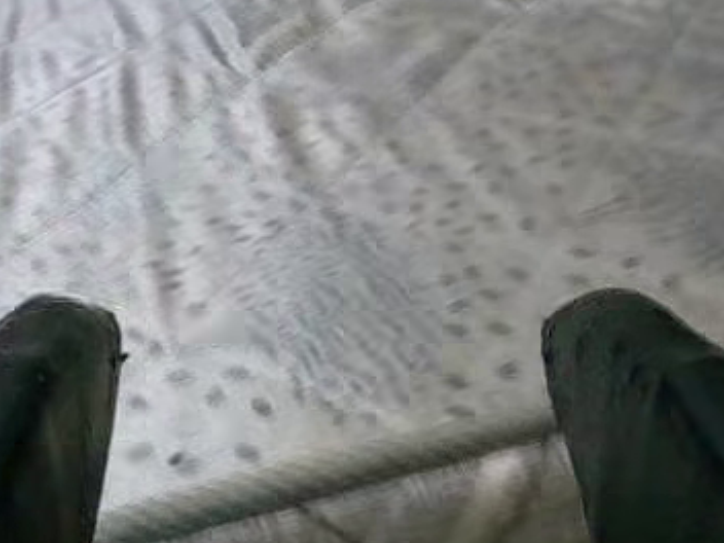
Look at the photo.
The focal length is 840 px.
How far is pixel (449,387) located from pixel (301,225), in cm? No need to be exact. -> ~10 centimetres
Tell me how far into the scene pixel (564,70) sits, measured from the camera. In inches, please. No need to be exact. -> ~17 inches
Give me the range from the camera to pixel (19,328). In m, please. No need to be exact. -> ~0.08 metres
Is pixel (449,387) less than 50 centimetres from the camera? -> yes
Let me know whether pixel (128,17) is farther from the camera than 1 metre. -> no
